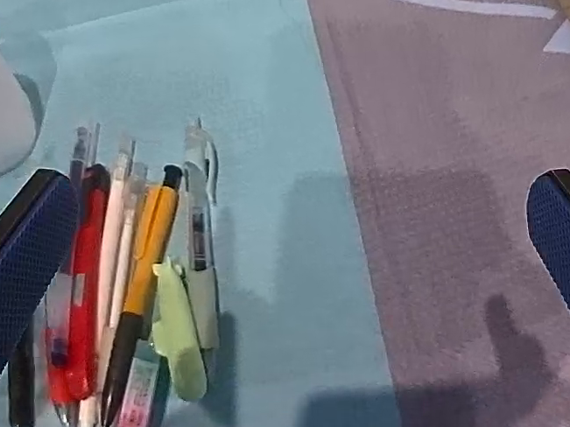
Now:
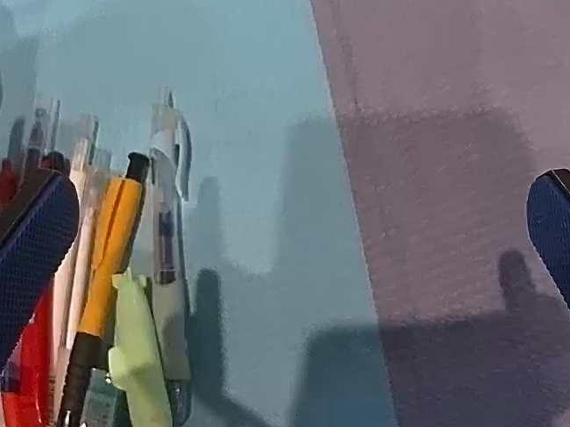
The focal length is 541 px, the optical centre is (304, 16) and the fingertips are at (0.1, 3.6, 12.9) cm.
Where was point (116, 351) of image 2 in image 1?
[158, 325]
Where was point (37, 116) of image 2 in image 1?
[79, 134]
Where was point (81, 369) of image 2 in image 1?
[125, 344]
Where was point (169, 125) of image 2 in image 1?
[200, 143]
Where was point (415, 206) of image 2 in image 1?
[409, 217]
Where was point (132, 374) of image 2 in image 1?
[173, 343]
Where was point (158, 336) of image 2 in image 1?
[193, 314]
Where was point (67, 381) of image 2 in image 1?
[113, 353]
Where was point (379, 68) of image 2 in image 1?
[378, 104]
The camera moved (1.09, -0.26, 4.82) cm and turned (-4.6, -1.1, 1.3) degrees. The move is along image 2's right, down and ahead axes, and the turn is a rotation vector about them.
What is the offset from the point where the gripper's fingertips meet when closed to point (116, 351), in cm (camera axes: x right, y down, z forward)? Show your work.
Same point in image 1: (158, 325)
Lens distortion: too large to triangulate
Depth ≈ 14.7 cm
Right of the camera ≈ -6.3 cm
Down from the camera ≈ 11.1 cm
Offset = (right, down, depth) − fingertips = (-6.3, 11.1, 14.7) − (0.1, 3.6, 12.9) = (-6.4, 7.5, 1.8) cm
Would the fingertips close on that exact spot? no
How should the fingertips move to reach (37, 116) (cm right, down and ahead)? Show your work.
Same point in image 1: (79, 134)
Lens distortion: too large to triangulate
Depth ≈ 23.9 cm
Right of the camera ≈ -13.1 cm
Down from the camera ≈ 4.9 cm
Offset = (right, down, depth) − fingertips = (-13.1, 4.9, 23.9) − (0.1, 3.6, 12.9) = (-13.2, 1.3, 11.0) cm
Would the fingertips close on that exact spot? no
